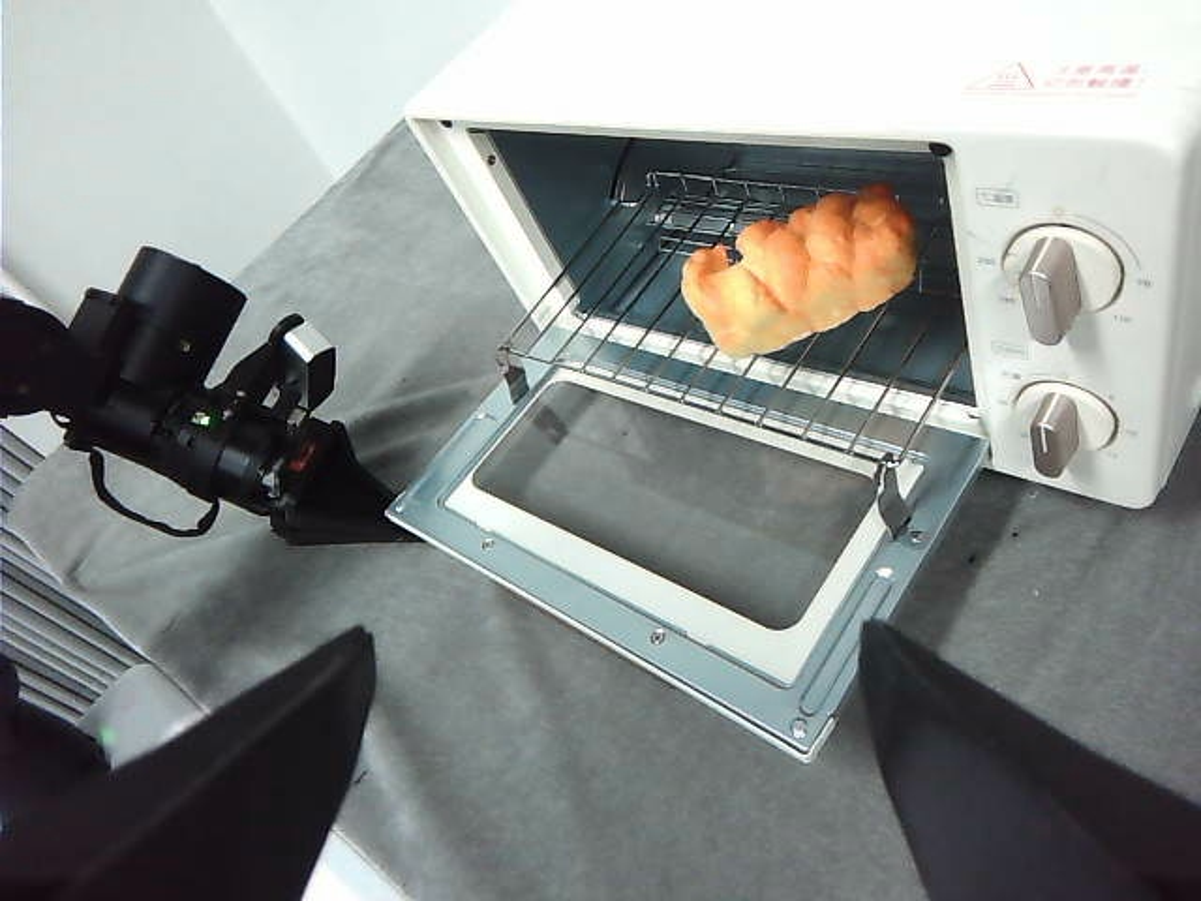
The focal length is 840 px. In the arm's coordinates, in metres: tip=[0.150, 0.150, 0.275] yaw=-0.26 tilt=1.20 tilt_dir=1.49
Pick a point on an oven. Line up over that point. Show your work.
Oven: pixel (706, 507)
Where the gripper would land: below the image
Error right in the image ≈ -0.055 m
Error up in the image ≈ 0.239 m
Image right, in the arm's axes = (cos(yaw), sin(yaw)) = (cos(-0.26), sin(-0.26)) = (0.966, -0.257)
Image up, in the arm's axes = (-sin(yaw), cos(yaw)) = (0.257, 0.966)
Move = error right × image right + error up × image up = -0.055 × (0.966, -0.257) + 0.239 × (0.257, 0.966) = (0.008, 0.245) m
Target = tip + move = (0.150, 0.150) + (0.008, 0.245) = (0.158, 0.395) m
Length of the move = √(0.008² + 0.245²) = 0.245 m
Lined up before moving (within 0.02 m)? 0.245 ≥ 0.02, so no
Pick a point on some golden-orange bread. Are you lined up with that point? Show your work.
Golden-orange bread: pixel (815, 271)
Where the gripper would land: below the image
Error right in the image ≈ 0.038 m
Error up in the image ≈ 0.255 m
Image right, in the arm's axes = (cos(yaw), sin(yaw)) = (cos(-0.26), sin(-0.26)) = (0.966, -0.257)
Image up, in the arm's axes = (-sin(yaw), cos(yaw)) = (0.257, 0.966)
Move = error right × image right + error up × image up = 0.038 × (0.966, -0.257) + 0.255 × (0.257, 0.966) = (0.102, 0.237) m
Target = tip + move = (0.150, 0.150) + (0.102, 0.237) = (0.252, 0.387) m
Length of the move = √(0.102² + 0.237²) = 0.258 m
Lined up (within 0.02 m)? 0.258 ≥ 0.02, so no
